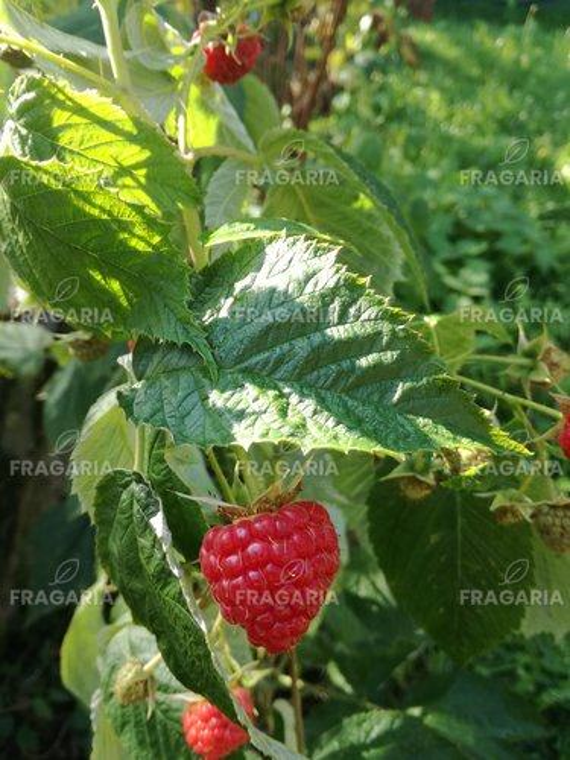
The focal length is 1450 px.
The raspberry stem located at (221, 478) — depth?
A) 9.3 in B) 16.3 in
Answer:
A) 9.3 in
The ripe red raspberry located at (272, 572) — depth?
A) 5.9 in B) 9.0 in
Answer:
B) 9.0 in
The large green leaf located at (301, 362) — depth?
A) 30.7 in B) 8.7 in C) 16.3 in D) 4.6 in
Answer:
B) 8.7 in
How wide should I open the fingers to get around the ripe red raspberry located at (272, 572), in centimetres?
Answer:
2.1 cm
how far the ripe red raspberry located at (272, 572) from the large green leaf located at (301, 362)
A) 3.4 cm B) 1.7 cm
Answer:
A) 3.4 cm
